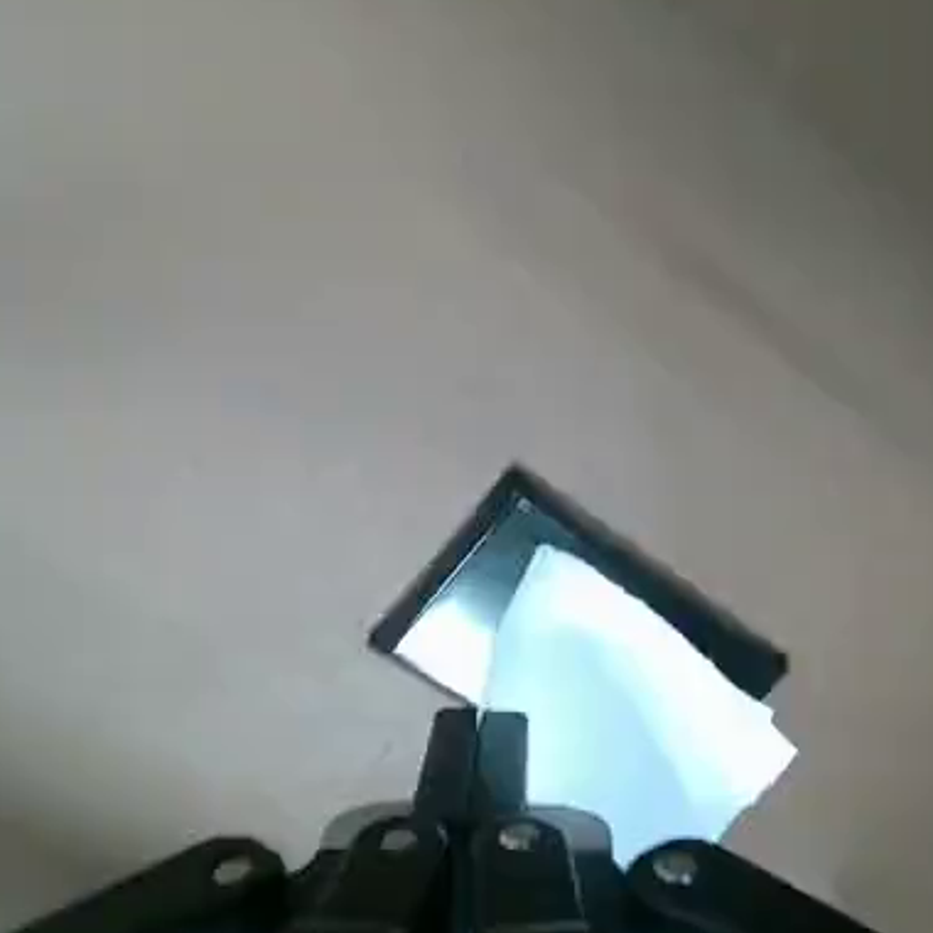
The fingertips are 34.5 centimetres off the table.
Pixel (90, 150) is 0.0 centimetres above the table.
